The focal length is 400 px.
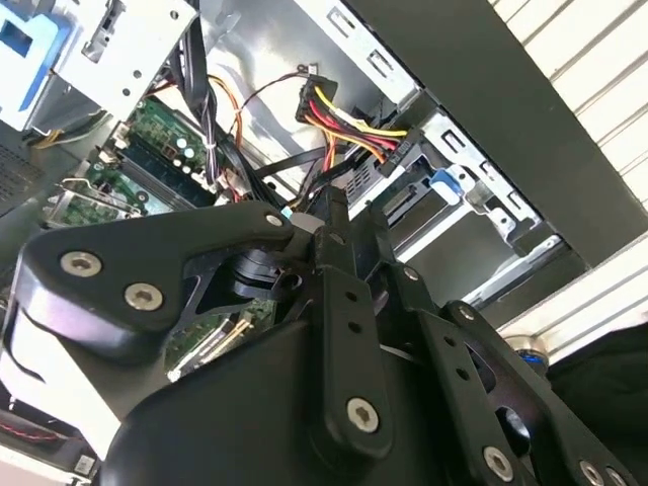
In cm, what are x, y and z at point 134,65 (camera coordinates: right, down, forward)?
(-8.0, -7.5, 17.0)

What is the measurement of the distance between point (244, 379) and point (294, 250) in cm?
5.1

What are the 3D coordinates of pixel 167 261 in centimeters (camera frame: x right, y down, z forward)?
(-3.0, 0.4, 7.8)

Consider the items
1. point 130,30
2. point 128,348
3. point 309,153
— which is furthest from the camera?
point 309,153

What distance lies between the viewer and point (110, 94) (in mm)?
176

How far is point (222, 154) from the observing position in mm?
297

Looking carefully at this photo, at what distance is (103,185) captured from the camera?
0.350 metres

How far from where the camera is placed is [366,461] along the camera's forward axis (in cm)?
5.8

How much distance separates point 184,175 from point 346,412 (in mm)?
317

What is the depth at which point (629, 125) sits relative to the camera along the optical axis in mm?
341

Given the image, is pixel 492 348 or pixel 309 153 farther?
pixel 309 153

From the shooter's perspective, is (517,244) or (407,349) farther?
(517,244)

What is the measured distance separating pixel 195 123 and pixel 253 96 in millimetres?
54

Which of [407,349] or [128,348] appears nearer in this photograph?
[128,348]

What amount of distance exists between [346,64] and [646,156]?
28.0 cm

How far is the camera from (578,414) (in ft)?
2.222

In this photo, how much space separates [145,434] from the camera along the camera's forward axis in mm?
53

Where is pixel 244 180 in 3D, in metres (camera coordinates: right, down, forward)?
(-0.058, -0.045, 0.300)

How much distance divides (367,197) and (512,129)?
0.078 meters

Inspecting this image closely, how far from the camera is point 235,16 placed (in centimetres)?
25.0

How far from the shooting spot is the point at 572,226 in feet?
0.636

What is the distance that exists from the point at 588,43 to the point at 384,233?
29.4cm

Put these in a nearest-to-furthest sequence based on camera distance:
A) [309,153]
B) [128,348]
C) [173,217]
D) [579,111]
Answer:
[128,348]
[173,217]
[309,153]
[579,111]
